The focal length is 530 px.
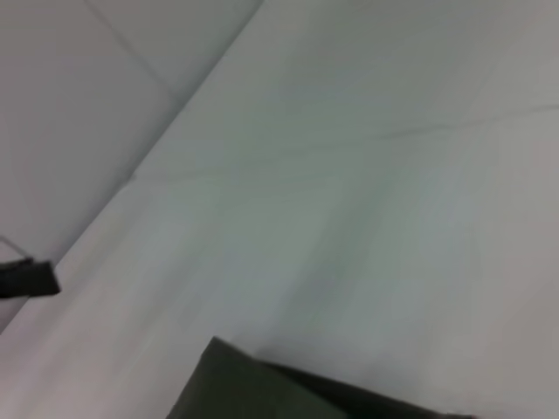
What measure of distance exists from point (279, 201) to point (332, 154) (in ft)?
0.242

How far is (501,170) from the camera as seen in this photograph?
0.385 m

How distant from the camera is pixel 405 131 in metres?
0.496

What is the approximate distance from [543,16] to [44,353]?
25.58 inches

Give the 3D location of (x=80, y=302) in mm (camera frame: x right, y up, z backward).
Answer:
(-261, -116, -684)

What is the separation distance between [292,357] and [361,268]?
8.4cm

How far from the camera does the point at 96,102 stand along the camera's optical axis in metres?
0.898

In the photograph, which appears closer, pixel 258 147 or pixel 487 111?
pixel 487 111

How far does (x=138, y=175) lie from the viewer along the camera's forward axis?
2.942 feet

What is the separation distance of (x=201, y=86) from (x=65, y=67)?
0.839ft

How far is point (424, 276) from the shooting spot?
36.0 centimetres

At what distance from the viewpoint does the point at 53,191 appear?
2.811 feet

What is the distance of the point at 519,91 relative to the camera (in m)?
0.435

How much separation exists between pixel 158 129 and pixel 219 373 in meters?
0.719

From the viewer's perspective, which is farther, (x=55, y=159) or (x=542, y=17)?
(x=55, y=159)

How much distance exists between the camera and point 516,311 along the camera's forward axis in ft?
0.989

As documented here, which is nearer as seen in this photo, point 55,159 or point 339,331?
point 339,331

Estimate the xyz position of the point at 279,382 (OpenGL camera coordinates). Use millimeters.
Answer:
(-2, -96, -298)

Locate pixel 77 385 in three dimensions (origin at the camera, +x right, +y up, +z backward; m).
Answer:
(-0.211, -0.177, -0.545)

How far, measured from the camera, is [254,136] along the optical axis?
70.6cm

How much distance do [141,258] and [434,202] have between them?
15.39 inches

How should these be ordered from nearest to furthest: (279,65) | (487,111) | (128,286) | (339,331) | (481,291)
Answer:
1. (481,291)
2. (339,331)
3. (487,111)
4. (128,286)
5. (279,65)

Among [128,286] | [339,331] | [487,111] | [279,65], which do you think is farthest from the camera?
[279,65]
